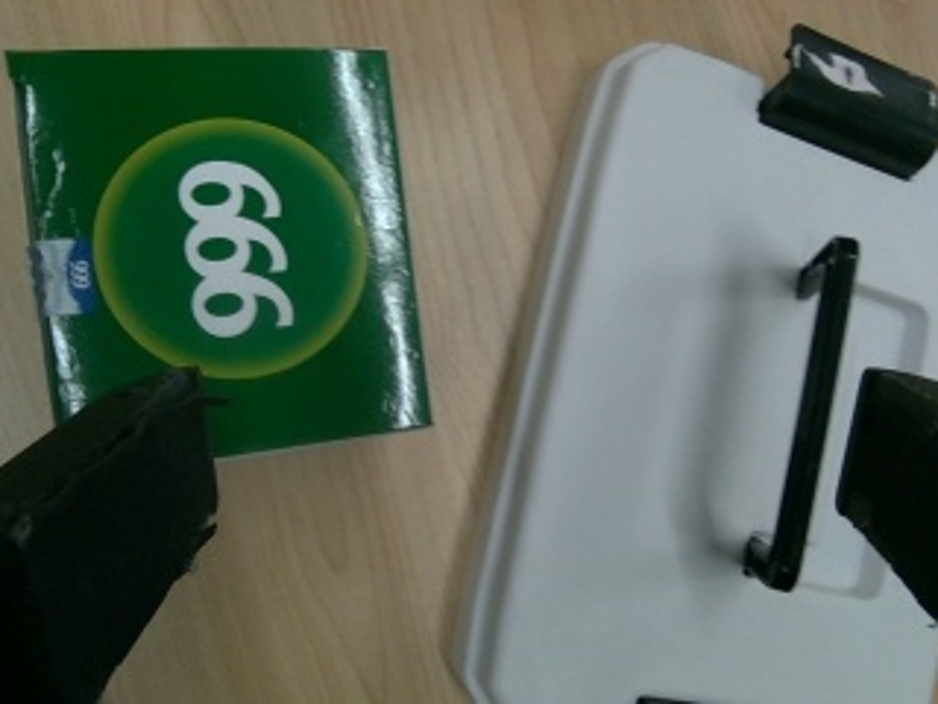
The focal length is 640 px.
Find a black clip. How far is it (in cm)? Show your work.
Pixel: (860, 110)
Endpoints: (837, 152), (877, 60)
Apparent size = √((877 - 837)² + (152 - 60)²) = 100 px
Physical size ≈ 3.4 cm
Depth = focal length × physical size / apparent size = 640 × 3.4 / 100 = 21.8 cm
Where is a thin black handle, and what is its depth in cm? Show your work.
Pixel: (769, 558)
Endpoints: (768, 585), (835, 240)
Apparent size = √((835 - 768)² + (585 - 240)²) = 351 px
Physical size ≈ 10.1 cm
Depth = focal length × physical size / apparent size = 640 × 10.1 / 351 = 18.4 cm
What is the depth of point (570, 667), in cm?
19.6
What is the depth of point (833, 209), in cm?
22.6
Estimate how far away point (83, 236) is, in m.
0.125
